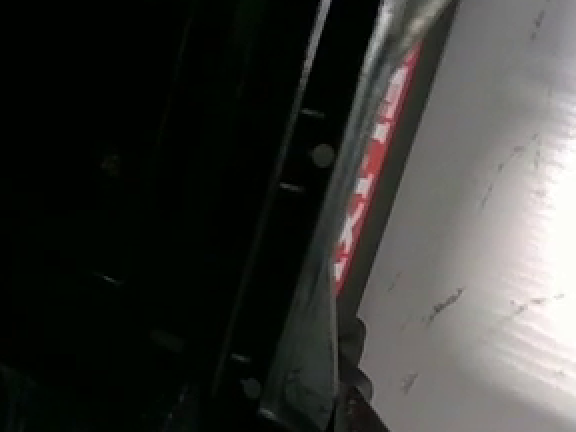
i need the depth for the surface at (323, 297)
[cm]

around 13.1 centimetres

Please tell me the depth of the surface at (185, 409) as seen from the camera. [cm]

around 12.7 centimetres

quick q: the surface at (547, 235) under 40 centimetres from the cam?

yep

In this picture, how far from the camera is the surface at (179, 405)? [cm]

around 12.7 centimetres

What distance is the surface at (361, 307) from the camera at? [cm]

around 23.3 centimetres

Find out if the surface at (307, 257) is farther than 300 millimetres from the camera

nope

